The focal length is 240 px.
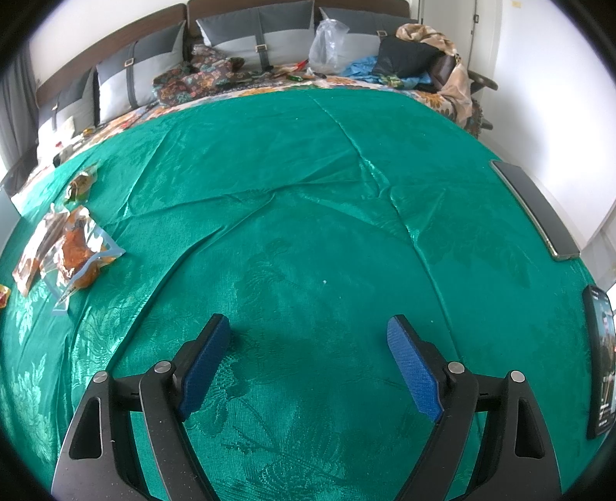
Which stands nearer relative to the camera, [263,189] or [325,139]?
[263,189]

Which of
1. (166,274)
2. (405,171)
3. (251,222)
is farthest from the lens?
(405,171)

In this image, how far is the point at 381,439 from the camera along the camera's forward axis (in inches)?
3.18

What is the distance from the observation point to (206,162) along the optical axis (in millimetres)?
230

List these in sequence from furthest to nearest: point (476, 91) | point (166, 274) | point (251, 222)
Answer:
point (476, 91) → point (251, 222) → point (166, 274)

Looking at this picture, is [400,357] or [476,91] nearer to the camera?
[400,357]

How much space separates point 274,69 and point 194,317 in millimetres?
1074

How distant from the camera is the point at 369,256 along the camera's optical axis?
14.8cm

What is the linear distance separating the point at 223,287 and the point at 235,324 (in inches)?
1.00

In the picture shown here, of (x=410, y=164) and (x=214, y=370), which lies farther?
(x=410, y=164)

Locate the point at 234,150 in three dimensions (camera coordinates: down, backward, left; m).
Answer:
(-0.112, -0.243, 0.082)

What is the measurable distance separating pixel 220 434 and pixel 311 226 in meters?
0.139

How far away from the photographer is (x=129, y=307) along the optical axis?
0.121m

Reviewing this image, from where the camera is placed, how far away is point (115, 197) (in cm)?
20.6

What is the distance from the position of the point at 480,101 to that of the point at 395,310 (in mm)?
1442

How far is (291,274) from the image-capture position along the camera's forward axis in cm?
14.0

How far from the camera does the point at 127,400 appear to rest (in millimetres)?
52

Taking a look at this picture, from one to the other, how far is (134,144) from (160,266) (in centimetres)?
32.1

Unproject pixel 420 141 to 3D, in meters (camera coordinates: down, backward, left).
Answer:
(-0.143, -0.264, -0.147)

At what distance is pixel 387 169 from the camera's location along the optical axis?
0.702 feet

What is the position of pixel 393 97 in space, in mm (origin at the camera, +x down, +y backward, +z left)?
(-323, -407, -180)

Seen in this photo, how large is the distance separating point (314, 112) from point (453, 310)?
32.5 cm

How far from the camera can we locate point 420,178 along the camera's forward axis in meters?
0.207
